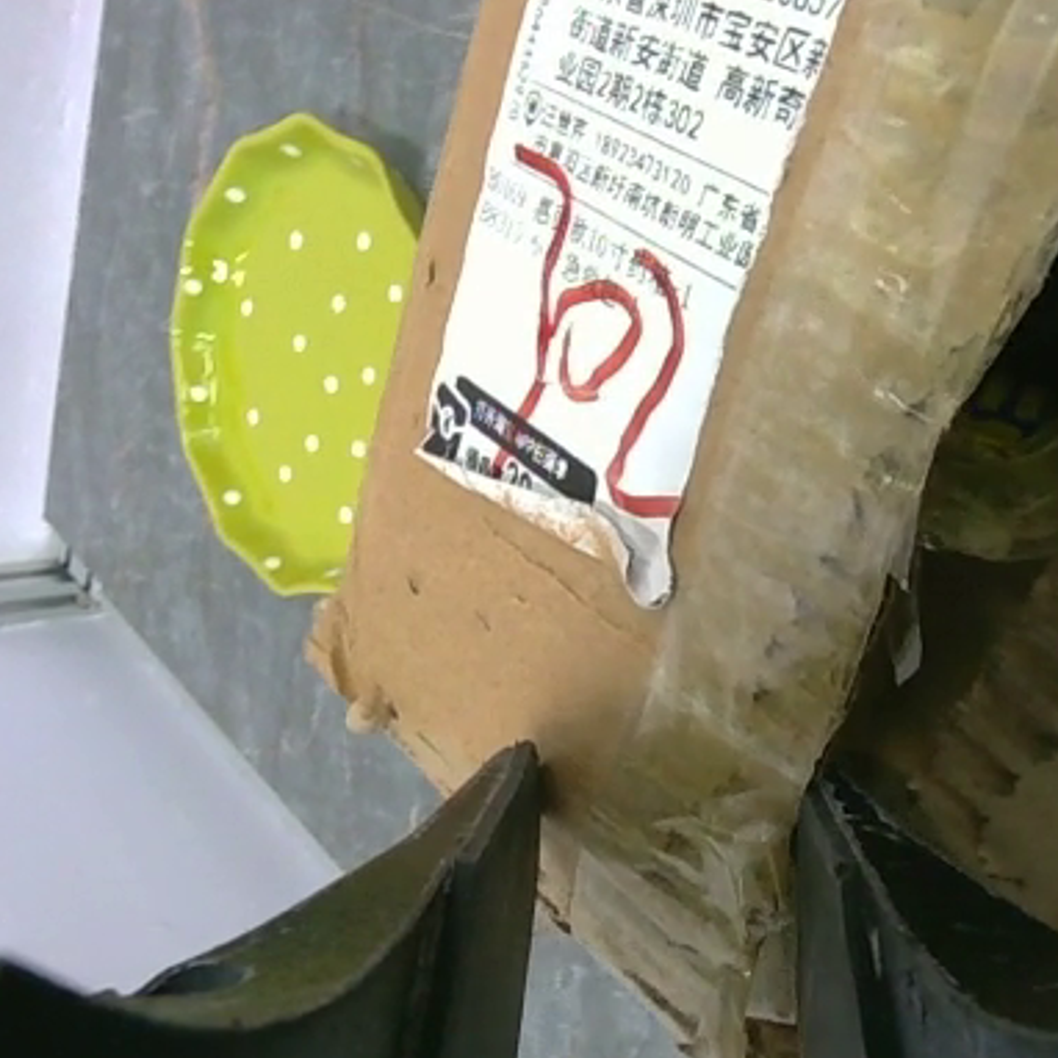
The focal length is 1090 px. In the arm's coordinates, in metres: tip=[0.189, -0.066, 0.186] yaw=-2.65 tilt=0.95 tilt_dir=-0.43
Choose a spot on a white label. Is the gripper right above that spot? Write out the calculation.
White label: at (666, 70)
Spot straight below the gripper: (660, 753)
Gap right in the picture ≈ 0.015 m
Gap up in the picture ≈ 0.081 m
Picture right, in the arm's axes = (cos(yaw), sin(yaw)) = (cos(-2.65), sin(-2.65)) = (-0.882, -0.472)
Picture up, in the arm's axes = (-sin(yaw), cos(yaw)) = (0.472, -0.882)
Move = gap right · picture right + gap up · picture up = 0.015 · (-0.882, -0.472) + 0.081 · (0.472, -0.882) = (0.025, -0.079) m
Goal = tip + move = (0.189, -0.066) + (0.025, -0.079) = (0.214, -0.145) m
Length of the move = √(0.025² + (-0.079)²) = 0.083 m
Lined up (within 0.02 m)? 0.083 ≥ 0.02, so no
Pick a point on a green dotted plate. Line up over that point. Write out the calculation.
Green dotted plate: at (303, 225)
Spot straight below the gripper: (660, 753)
Gap right in the picture ≈ -0.336 m
Gap up in the picture ≈ 0.130 m
Picture right, in the arm's axes = (cos(yaw), sin(yaw)) = (cos(-2.65), sin(-2.65)) = (-0.882, -0.472)
Picture up, in the arm's axes = (-sin(yaw), cos(yaw)) = (0.472, -0.882)
Move = gap right · picture right + gap up · picture up = -0.336 · (-0.882, -0.472) + 0.130 · (0.472, -0.882) = (0.358, 0.044) m
Goal = tip + move = (0.189, -0.066) + (0.358, 0.044) = (0.547, -0.022) m
Length of the move = √(0.358² + 0.044²) = 0.361 m
Lined up before moving (within 0.02 m)? 0.361 ≥ 0.02, so no
